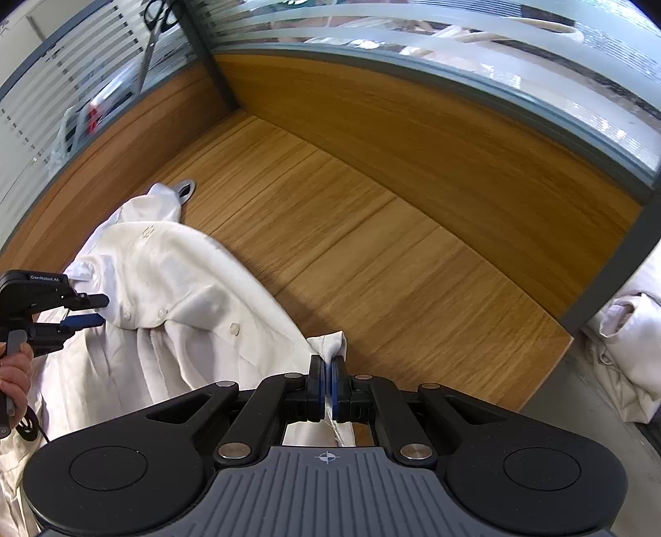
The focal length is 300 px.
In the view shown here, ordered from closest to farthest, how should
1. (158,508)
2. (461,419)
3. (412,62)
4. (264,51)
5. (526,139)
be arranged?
(158,508), (461,419), (526,139), (412,62), (264,51)

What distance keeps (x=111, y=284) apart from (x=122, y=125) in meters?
0.263

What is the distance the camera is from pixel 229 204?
0.352m

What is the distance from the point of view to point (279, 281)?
274 millimetres

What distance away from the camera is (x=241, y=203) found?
346mm

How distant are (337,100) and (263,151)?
6.77 inches

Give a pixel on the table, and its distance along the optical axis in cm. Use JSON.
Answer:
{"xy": [372, 248], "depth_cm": 26.3}

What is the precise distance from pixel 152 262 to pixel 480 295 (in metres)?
0.328

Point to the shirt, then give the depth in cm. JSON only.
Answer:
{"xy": [186, 269], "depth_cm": 28.3}

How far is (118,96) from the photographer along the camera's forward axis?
34.1cm

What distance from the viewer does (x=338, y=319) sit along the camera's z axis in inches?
9.46

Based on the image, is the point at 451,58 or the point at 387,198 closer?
the point at 451,58

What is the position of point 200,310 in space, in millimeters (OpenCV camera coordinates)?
(-113, 24, 261)

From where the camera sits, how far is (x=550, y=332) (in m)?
0.182

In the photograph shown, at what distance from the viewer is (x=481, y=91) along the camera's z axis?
0.396ft

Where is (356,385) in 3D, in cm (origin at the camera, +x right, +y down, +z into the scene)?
(1.0, 3.4, 9.8)

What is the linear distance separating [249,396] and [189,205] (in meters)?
0.363

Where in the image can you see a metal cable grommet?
[186, 190]

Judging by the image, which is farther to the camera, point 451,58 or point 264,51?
point 264,51

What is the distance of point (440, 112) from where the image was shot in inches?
6.28
